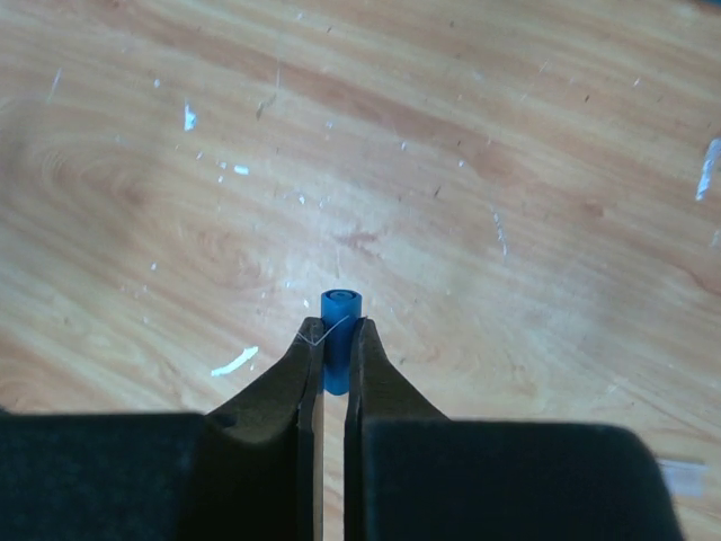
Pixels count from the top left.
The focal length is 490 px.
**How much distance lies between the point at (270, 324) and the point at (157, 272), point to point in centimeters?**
Around 7.6 cm.

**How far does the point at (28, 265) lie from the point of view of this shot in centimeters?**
Its depth is about 30.4 cm.

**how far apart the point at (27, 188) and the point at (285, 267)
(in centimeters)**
17.7 cm or so.

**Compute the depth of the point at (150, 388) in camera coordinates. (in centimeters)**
About 29.1 cm.

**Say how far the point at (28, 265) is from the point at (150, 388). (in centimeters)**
It comes to 11.2 cm.

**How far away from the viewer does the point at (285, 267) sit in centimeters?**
It's about 26.0 cm away.

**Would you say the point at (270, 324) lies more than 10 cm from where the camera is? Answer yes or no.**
yes

